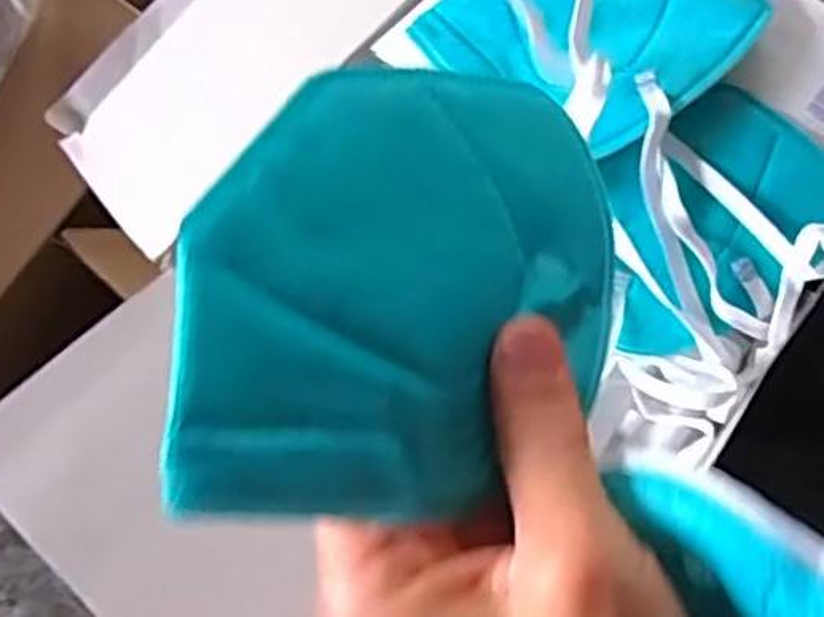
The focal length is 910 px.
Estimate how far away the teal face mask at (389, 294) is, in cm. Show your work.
Endpoints: (175, 294), (612, 294)
Real size: about 10.6 cm
Size in pixels = 612 - 175 = 437 px
Depth = focal length * real size / size in pixels = 910 * 10.6 / 437 = 22.1 cm
